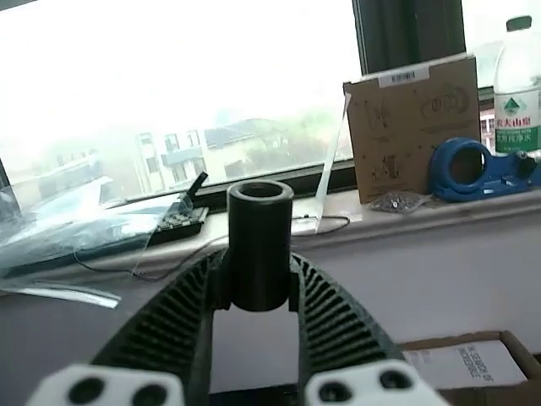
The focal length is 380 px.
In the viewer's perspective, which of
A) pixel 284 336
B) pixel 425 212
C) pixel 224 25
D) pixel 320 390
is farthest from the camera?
pixel 224 25

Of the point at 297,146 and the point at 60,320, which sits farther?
the point at 297,146

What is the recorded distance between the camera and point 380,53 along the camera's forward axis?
733 mm

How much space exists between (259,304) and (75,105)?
2.862 feet

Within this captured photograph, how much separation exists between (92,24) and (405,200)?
2.344 ft

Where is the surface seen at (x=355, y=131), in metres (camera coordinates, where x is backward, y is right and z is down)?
(-0.569, 0.132, -0.097)

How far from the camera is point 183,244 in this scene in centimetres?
57.5

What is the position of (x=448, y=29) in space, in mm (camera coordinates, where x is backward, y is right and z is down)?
(-706, 334, -307)

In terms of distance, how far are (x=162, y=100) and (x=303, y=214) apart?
0.423 meters

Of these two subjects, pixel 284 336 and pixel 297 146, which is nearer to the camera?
pixel 284 336

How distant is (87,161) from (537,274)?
0.887m

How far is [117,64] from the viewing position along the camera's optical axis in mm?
820

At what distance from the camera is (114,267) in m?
0.557

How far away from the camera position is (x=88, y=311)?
57.5 centimetres

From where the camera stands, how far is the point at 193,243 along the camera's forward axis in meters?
0.573

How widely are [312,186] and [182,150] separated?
306 millimetres

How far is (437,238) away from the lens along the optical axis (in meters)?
0.556

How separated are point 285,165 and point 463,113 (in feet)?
1.241

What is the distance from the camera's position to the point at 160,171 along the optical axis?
0.869 meters

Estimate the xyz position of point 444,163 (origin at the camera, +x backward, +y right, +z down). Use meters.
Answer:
(-0.536, 0.247, -0.046)

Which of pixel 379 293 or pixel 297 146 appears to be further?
pixel 297 146

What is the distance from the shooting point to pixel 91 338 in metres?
0.587

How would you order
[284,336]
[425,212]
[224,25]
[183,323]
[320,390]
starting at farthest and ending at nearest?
[224,25] > [284,336] > [425,212] > [183,323] > [320,390]
